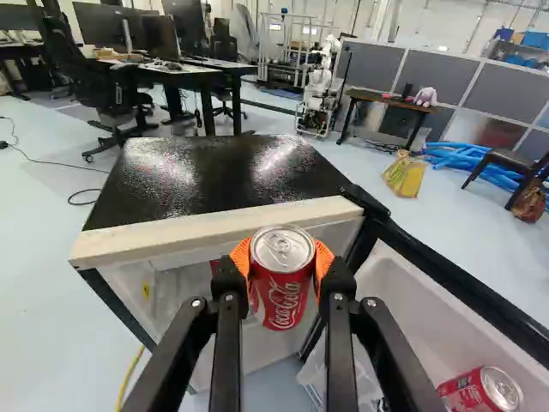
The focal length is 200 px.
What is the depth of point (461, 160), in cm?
259.9
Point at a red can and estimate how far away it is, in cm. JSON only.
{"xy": [282, 287], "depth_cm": 15.1}
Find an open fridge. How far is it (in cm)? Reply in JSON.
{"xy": [215, 176], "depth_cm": 40.8}
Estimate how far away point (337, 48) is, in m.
2.442
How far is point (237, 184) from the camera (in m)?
0.395
